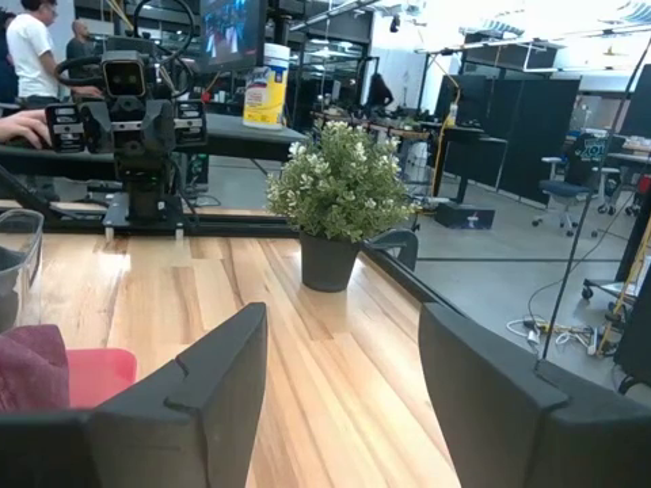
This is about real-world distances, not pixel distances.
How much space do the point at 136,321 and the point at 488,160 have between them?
15.774 ft

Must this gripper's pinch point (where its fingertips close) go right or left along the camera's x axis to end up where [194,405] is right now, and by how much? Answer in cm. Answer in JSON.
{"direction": "left", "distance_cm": 2.3}

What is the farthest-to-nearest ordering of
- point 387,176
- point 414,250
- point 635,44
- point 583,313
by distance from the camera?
point 635,44
point 583,313
point 414,250
point 387,176

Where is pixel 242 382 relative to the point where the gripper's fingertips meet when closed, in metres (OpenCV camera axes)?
(-0.020, 0.005, -0.034)

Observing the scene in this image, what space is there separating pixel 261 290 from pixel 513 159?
470.7cm

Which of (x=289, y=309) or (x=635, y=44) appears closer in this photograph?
(x=289, y=309)

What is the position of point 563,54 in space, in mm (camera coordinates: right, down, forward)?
(2528, -2014, 4756)

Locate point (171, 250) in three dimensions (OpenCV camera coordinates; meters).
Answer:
(-0.237, 0.009, 0.664)

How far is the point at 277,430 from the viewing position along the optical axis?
0.339 m

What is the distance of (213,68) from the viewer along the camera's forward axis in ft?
4.006

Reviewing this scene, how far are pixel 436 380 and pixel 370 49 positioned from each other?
17.483 ft

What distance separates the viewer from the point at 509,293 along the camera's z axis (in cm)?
285.1

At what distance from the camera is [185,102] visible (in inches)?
21.96

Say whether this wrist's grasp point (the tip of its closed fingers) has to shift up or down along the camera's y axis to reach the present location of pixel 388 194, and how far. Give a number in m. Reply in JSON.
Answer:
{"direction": "up", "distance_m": 0.080}

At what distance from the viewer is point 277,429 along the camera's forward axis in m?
0.341

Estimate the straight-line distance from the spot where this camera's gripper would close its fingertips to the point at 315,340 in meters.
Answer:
0.378

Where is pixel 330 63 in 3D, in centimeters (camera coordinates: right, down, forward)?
(4.6, -199.9, 485.1)

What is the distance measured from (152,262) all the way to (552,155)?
4837mm

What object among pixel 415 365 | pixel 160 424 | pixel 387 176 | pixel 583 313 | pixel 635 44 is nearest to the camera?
pixel 160 424

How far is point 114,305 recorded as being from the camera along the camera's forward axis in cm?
48.1

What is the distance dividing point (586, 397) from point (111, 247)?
2.238 feet

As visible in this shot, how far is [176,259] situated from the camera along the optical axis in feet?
2.076

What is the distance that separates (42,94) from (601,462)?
3.491 meters

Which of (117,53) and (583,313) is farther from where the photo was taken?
(583,313)

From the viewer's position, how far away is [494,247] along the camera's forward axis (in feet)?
12.453

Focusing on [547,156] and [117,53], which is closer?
[117,53]

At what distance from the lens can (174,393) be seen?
61mm
